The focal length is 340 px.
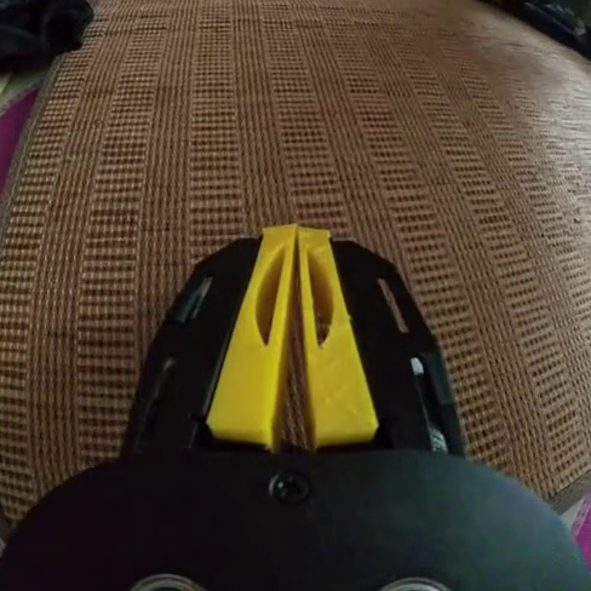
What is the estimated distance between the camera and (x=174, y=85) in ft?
0.534

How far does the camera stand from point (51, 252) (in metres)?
0.128

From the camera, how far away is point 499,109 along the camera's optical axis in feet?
0.638

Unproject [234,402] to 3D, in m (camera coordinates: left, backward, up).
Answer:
(0.013, -0.072, -0.023)

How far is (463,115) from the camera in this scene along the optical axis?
185mm

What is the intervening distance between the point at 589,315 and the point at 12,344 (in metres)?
0.285

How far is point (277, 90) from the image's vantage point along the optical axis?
0.170 metres

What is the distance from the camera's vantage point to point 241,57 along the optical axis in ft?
0.577

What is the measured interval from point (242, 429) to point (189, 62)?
202 mm

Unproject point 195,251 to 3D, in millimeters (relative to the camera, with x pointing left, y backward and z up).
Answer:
(42, -138, 17)

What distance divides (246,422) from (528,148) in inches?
9.40

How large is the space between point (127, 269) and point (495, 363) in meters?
0.164

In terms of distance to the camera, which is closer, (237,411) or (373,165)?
(237,411)

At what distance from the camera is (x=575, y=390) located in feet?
0.458

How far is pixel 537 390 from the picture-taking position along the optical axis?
0.453 feet

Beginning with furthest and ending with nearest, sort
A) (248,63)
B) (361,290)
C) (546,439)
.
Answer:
(248,63), (546,439), (361,290)

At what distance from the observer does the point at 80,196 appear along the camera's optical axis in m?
0.137

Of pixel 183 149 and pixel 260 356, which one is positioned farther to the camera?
pixel 183 149

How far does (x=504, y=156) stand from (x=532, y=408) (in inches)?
5.86

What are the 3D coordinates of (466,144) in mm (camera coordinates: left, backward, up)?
(-105, -177, 87)

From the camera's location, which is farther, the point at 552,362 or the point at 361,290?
the point at 552,362

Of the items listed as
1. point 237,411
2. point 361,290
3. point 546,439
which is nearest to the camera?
point 237,411

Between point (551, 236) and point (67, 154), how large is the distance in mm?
272
